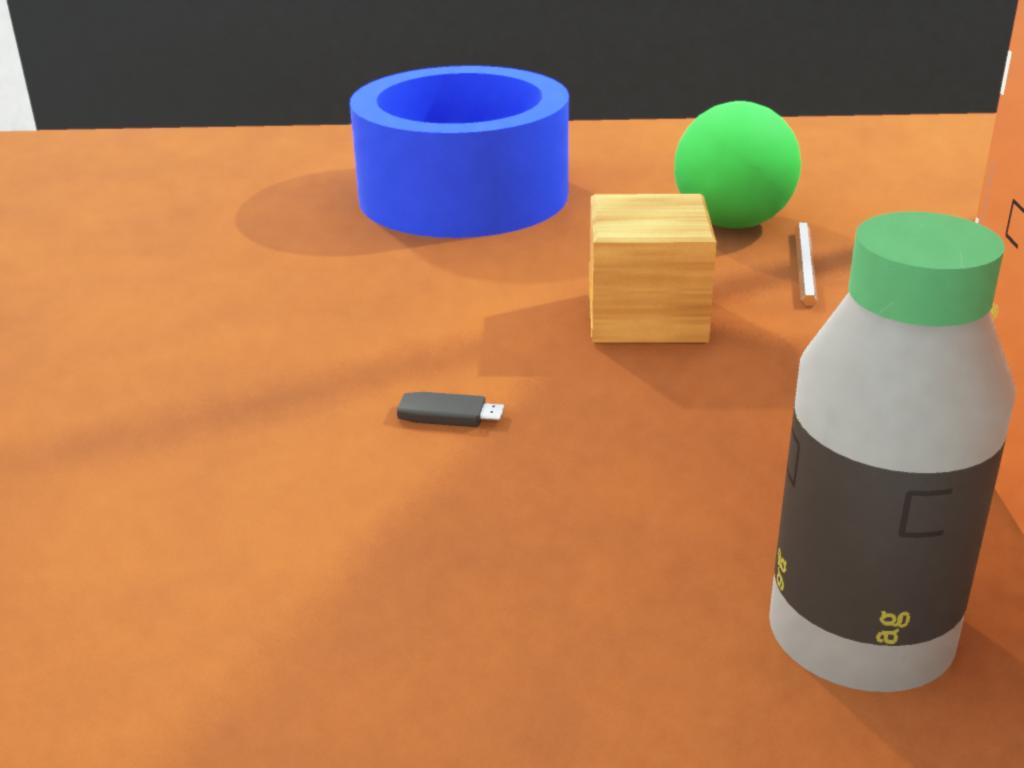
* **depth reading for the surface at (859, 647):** 28.0 centimeters
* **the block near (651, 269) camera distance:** 42.0 centimeters
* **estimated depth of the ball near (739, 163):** 49.0 centimeters
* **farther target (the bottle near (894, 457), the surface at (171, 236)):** the surface at (171, 236)
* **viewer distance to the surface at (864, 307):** 25.2 centimeters
